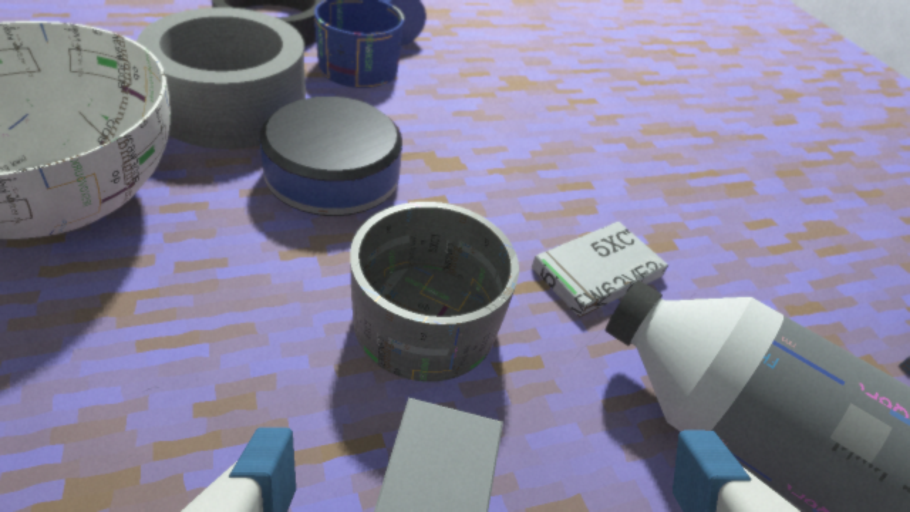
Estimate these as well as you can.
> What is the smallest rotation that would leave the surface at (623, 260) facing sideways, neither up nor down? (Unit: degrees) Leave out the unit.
90
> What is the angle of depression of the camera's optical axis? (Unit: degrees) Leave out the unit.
45
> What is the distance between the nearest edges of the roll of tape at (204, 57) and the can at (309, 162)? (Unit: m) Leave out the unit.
0.011
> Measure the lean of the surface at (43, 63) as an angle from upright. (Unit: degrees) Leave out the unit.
14
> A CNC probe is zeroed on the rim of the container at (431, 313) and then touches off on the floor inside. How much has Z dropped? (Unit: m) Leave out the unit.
0.043
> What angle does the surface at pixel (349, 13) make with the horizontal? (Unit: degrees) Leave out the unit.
89
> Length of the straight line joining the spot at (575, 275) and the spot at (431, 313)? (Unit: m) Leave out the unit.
0.086
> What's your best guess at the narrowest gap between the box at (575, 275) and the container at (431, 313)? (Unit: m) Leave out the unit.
0.038
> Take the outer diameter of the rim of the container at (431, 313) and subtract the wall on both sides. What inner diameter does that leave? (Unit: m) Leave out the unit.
0.072
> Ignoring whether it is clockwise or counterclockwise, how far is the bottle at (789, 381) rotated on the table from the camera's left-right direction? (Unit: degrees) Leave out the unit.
39
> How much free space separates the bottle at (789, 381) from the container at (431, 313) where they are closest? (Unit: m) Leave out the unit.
0.047
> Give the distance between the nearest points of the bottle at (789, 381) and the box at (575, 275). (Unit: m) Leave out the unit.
0.022
